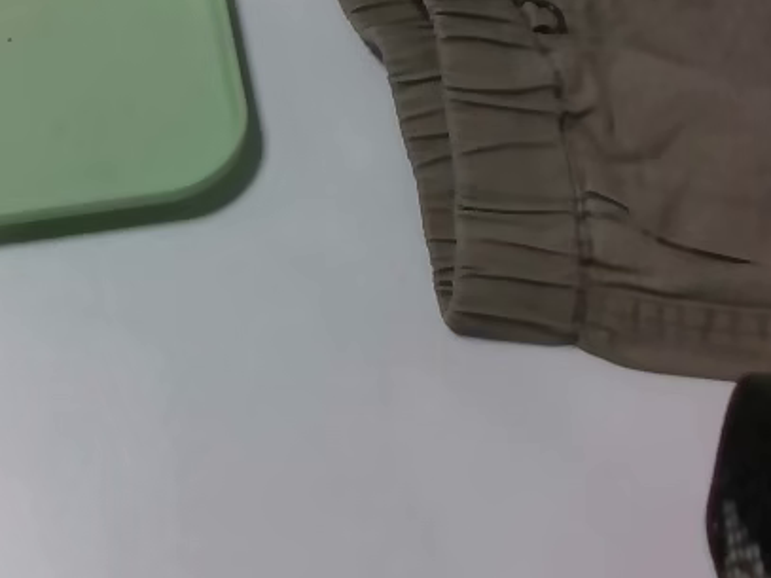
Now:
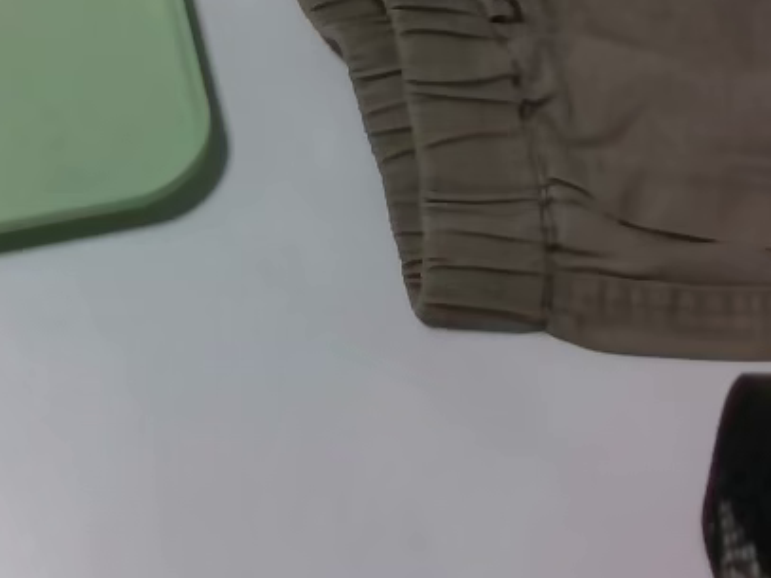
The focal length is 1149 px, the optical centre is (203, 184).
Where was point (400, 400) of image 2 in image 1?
[426, 407]
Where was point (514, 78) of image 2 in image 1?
[555, 89]
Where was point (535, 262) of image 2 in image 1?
[568, 275]
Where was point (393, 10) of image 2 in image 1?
[435, 15]
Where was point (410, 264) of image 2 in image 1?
[441, 271]
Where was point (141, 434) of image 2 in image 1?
[165, 428]
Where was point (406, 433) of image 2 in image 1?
[431, 440]
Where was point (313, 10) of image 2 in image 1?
[354, 12]
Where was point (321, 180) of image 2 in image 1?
[355, 183]
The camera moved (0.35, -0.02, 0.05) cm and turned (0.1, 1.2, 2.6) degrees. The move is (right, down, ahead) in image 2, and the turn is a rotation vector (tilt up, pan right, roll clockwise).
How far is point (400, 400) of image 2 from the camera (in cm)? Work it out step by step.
Same point in image 1: (426, 407)
Lens distortion: small
Corrected for the turn = (426, 407) rotated by (-0.1, -1.2, -2.6) degrees = (411, 398)
Disparity in x = 411 − 400 = 11 px
Pixels from centre = 411 − 203 = 208 px
Depth = (focal length × move right − pixels from centre × move ahead) ÷ disparity = (1149 × 0.35 − 208 × 0.05) ÷ 11 = (402.15 − 10.4) ÷ 11 = 391.75 ÷ 11 = 35.6 cm
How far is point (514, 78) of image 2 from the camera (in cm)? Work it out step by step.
Same point in image 1: (555, 89)
Lens distortion: small
Corrected for the turn = (555, 89) rotated by (-0.1, -1.2, -2.6) degrees = (524, 76)
Disparity in x = 524 − 514 = 10 px
Pixels from centre = 524 − 203 = 321 px
Depth = (focal length × move right − pixels from centre × move ahead) ÷ disparity = (1149 × 0.35 − 321 × 0.05) ÷ 10 = (402.15 − 16.05) ÷ 10 = 386.1 ÷ 10 = 38.6 cm
